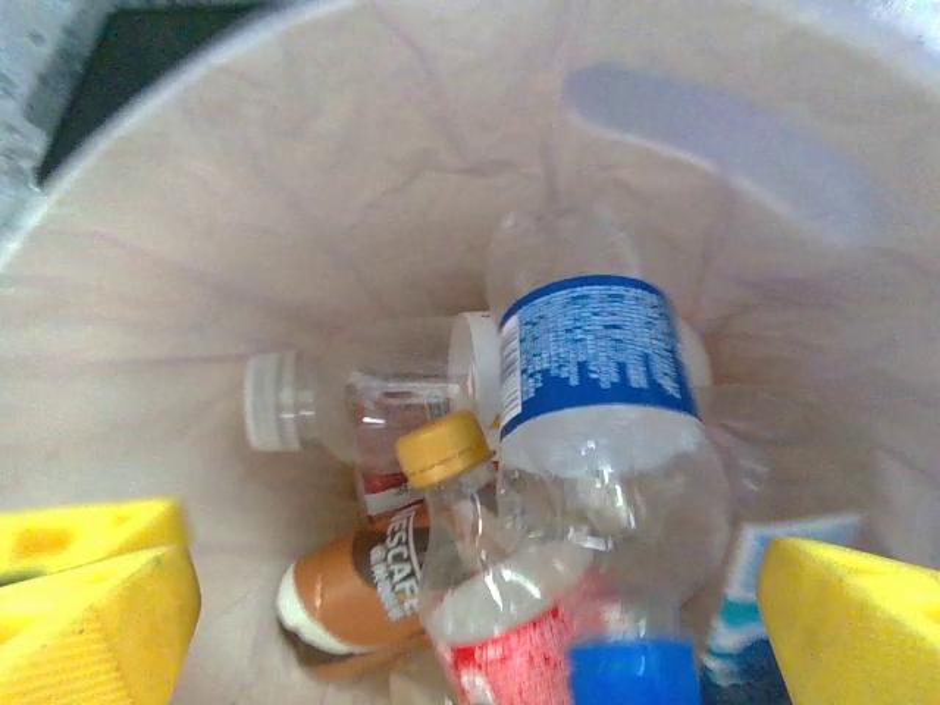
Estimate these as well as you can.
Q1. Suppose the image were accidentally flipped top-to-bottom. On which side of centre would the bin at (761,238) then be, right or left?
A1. right

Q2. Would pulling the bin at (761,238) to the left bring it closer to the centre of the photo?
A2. yes

